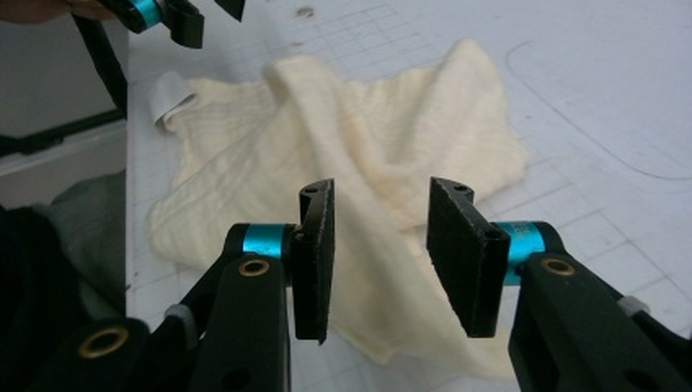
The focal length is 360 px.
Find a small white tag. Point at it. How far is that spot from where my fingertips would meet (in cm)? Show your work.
Where the fingertips would meet: at (373, 216), depth ≈ 11.2 cm
Small white tag: at (168, 93), depth ≈ 27.1 cm
Forward = object depth - fingertip depth = 27.1 - 11.2 = 15.9 cm
Right of the fingertips ≈ -14.4 cm
Down from the fingertips ≈ -8.4 cm
Total distance = √(forward² + right² + down²) = √(15.9² + (-14.4)² + (-8.4)²) = 23.0 cm
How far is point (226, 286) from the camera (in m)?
0.062
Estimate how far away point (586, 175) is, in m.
0.193
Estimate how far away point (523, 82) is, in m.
0.243
